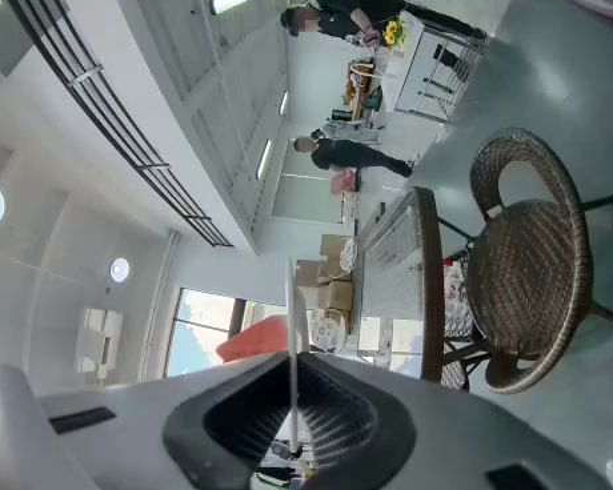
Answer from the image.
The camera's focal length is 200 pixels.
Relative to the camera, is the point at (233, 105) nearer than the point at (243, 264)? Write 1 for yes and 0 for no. 1
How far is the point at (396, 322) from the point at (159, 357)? About 5.51 m
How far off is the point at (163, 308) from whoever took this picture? About 4.15 m
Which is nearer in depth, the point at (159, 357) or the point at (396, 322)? The point at (396, 322)
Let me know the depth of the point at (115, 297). About 3.28 m
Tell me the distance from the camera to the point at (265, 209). About 5.22 m
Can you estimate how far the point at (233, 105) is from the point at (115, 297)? About 4.58 m
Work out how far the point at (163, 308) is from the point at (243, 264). About 2.31 m
